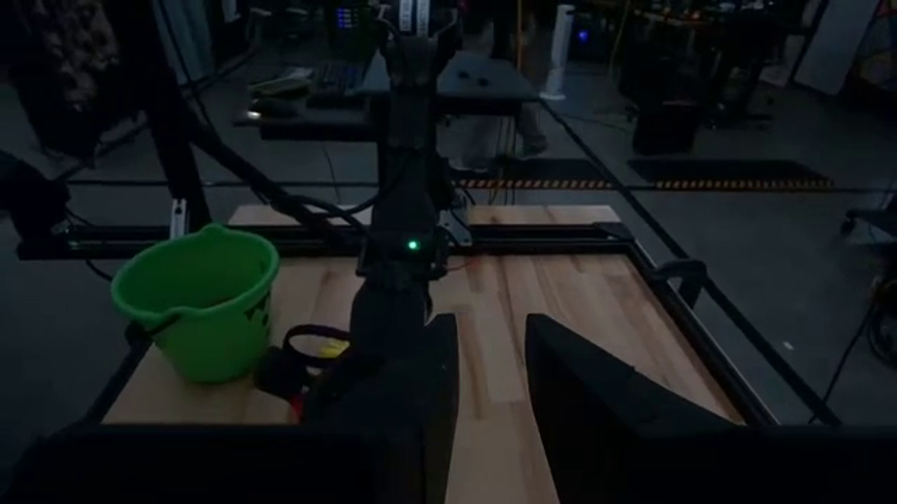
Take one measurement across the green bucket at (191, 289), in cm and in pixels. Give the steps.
True span ≈ 15.9 cm
Opposite edges: (157, 345), (269, 242)
Span in pixels = sqrt((269 - 157)^2 + (345 - 242)^2) = 152 px
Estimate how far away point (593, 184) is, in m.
3.154
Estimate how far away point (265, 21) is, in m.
4.392
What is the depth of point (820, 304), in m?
2.110
